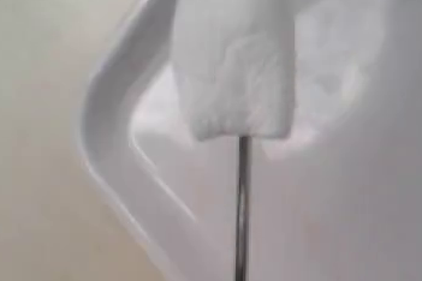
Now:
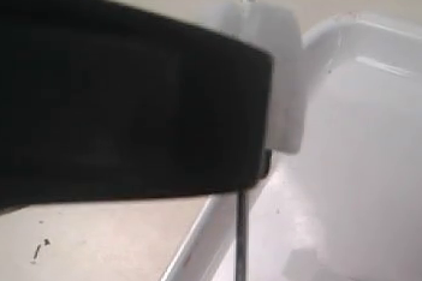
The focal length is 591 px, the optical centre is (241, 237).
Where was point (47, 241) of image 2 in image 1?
out of view
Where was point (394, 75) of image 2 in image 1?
out of view
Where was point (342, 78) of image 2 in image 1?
out of view
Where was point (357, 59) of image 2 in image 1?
out of view
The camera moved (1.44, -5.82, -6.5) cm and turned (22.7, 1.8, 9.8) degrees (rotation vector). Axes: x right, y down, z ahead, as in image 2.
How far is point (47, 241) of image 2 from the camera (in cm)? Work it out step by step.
Match in image 1: out of view, so can't triangulate
Depth by eye: about 34.1 cm
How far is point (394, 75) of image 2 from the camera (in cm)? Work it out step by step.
Match in image 1: out of view, so can't triangulate
Depth by eye: about 25.6 cm
